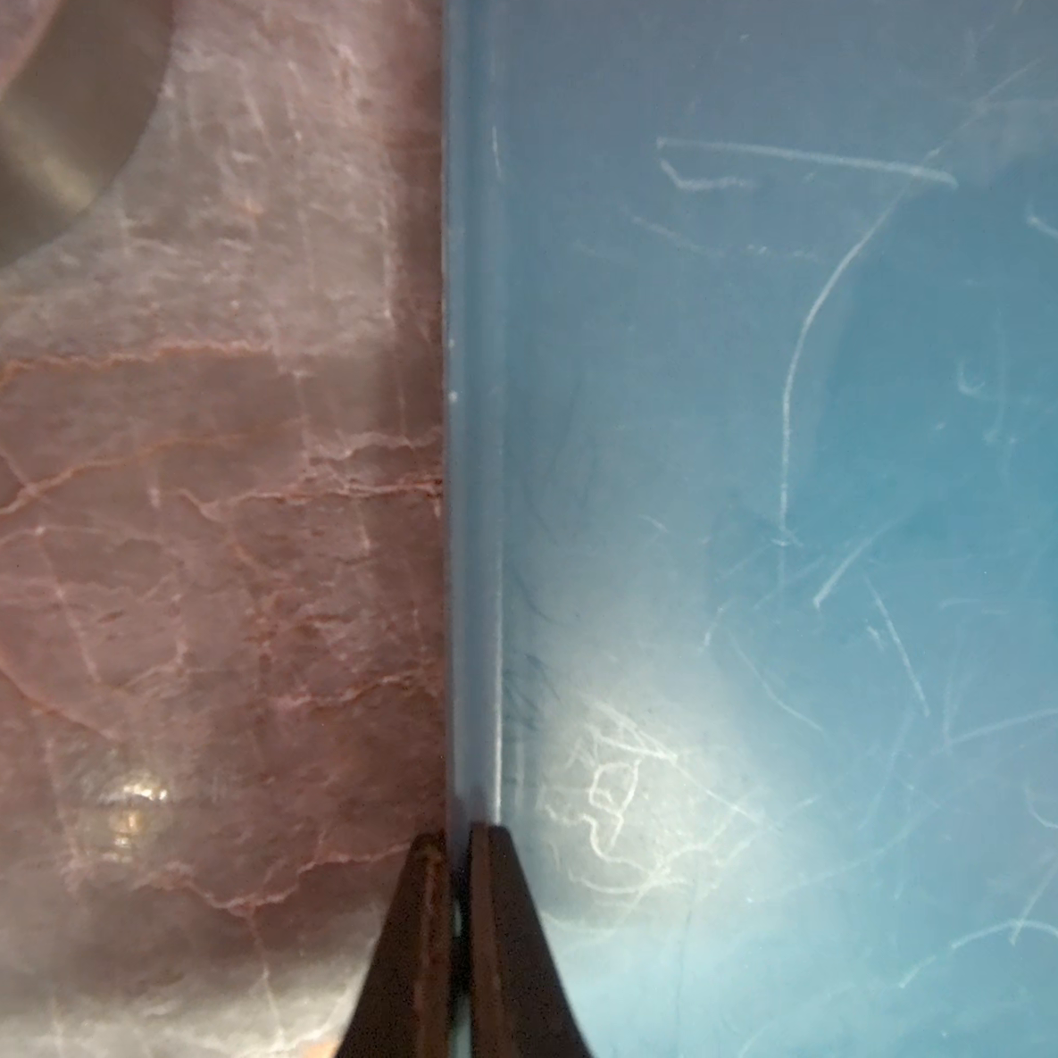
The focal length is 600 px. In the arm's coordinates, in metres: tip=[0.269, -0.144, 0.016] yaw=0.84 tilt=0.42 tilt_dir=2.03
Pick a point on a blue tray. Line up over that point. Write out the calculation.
Blue tray: pixel (869, 252)
Going straight down, the gripper lands at: (458, 847)
Offset right in the picture ~ 0.063 m
Offset up in the picture ~ 0.089 m
Picture right, in the arm's axes = (cos(yaw), sin(yaw)) = (cos(0.84), sin(0.84)) = (0.667, 0.745)
Picture up, in the arm's axes = (-sin(yaw), cos(yaw)) = (-0.745, 0.667)
Move = offset right * picture right + offset up * picture up = 0.063 * (0.667, 0.745) + 0.089 * (-0.745, 0.667) = (-0.024, 0.106) m
New position = tip + move = (0.269, -0.144) + (-0.024, 0.106) = (0.245, -0.038) m
Distance to move = sqrt((-0.024)**2 + 0.106**2) = 0.109 m
Lined up already (within 0.02 m)? 0.109 >= 0.02, so no
